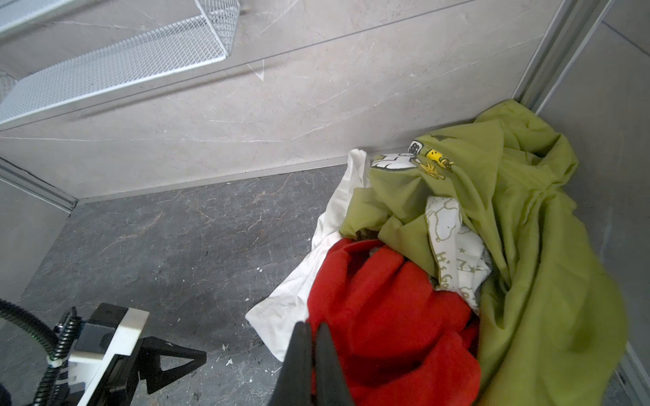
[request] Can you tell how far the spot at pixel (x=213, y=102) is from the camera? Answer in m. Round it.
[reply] Approximately 0.44 m.
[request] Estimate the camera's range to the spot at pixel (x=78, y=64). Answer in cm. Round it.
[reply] The camera is 36 cm from the spot at pixel (x=78, y=64).
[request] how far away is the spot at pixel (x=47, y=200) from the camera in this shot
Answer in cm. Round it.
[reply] The camera is 68 cm from the spot at pixel (x=47, y=200).
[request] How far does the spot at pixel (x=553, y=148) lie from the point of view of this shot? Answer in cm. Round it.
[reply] Close to 30 cm.
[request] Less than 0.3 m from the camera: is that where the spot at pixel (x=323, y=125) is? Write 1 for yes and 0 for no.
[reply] 0
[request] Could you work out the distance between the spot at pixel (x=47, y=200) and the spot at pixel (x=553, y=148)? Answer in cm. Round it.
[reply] It's about 117 cm.
